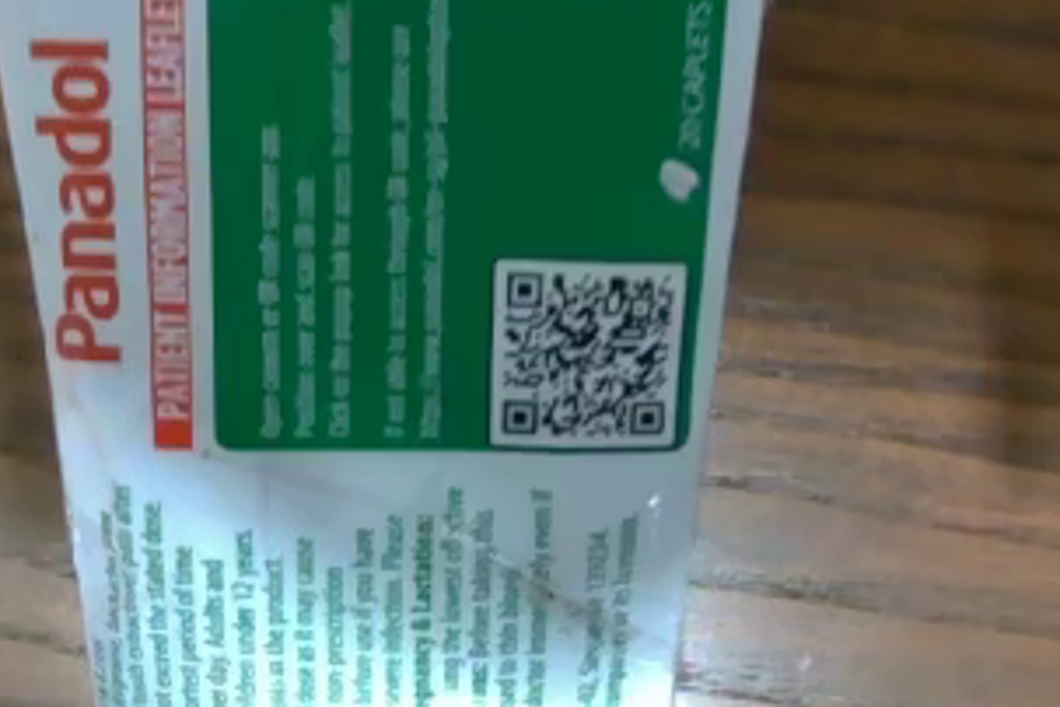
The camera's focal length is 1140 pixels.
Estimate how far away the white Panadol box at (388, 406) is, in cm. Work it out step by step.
Real size ≈ 4.6 cm
Opposite edges: (57, 406), (708, 406)
Apparent size = 708 - 57 = 651 px
Distance from the camera = focal length * real size / apparent size = 1140 * 4.6 / 651 = 8.1 cm
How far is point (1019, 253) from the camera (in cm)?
10.9
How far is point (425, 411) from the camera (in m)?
0.08
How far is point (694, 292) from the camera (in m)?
0.08
